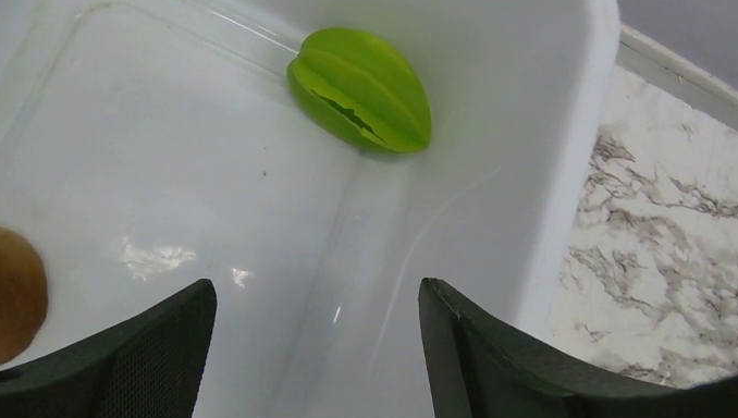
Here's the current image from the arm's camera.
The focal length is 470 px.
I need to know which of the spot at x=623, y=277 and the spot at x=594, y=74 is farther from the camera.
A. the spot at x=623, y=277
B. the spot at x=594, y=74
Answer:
A
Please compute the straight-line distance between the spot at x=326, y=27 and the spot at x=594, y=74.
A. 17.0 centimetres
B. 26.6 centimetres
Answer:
A
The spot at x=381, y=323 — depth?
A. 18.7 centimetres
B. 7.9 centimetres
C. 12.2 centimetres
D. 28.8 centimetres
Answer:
D
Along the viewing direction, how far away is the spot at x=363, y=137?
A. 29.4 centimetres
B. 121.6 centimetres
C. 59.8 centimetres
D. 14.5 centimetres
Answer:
A
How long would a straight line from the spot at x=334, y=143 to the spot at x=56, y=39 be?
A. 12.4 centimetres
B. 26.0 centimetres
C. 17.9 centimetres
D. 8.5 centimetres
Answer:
C
